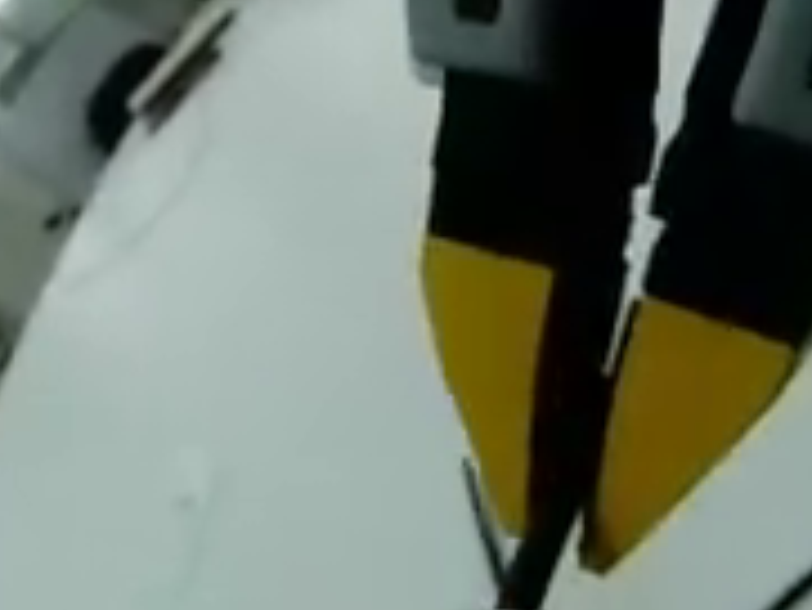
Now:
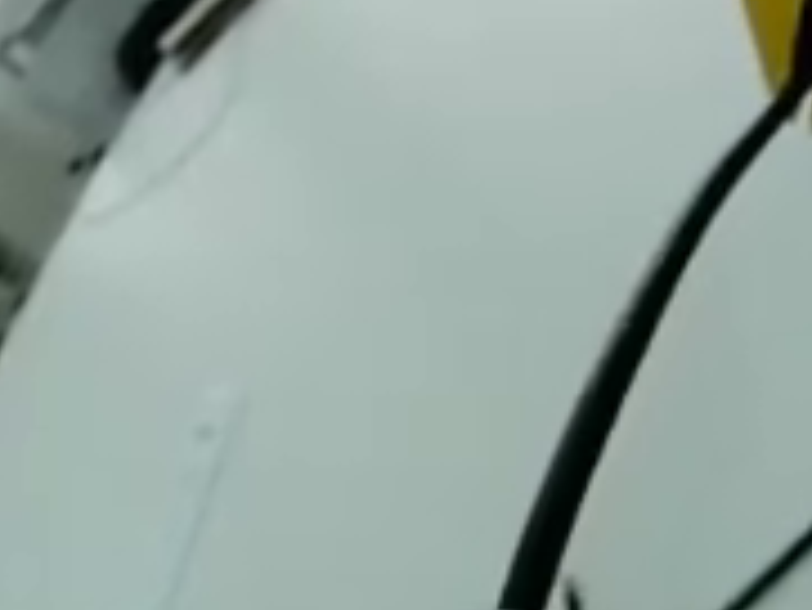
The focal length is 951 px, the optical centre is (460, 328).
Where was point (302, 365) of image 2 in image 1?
[284, 427]
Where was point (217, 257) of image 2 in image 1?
[195, 319]
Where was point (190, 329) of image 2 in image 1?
[172, 392]
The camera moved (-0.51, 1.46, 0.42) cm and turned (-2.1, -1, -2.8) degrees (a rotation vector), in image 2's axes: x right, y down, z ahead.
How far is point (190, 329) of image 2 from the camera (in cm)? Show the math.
In image 1: (172, 392)
Lens distortion: too large to triangulate
Depth by eye ≈ 83.0 cm
